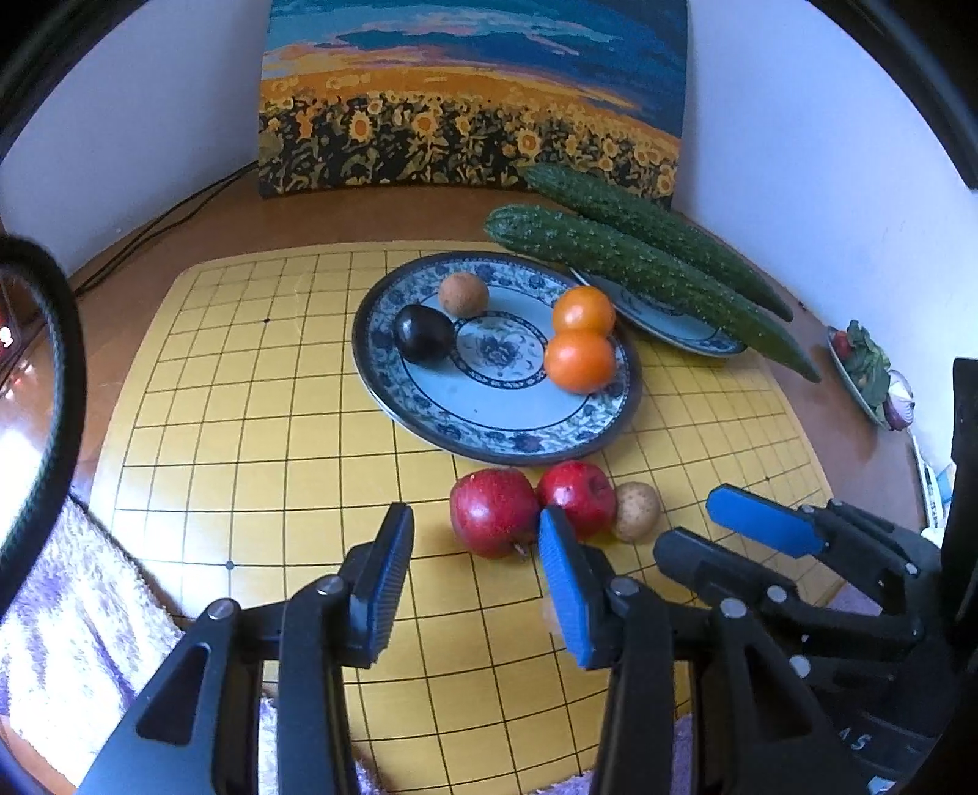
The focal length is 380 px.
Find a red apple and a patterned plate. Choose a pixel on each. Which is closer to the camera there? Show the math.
Red apple: at (494, 506), depth: about 11.6 cm
Patterned plate: at (680, 329), depth: about 23.0 cm
Comparison: 11.6 < 23.0
Closer to the camera: red apple
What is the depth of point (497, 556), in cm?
12.1
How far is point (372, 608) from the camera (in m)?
0.071
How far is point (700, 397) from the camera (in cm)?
20.4
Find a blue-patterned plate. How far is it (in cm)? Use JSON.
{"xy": [487, 404], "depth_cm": 16.8}
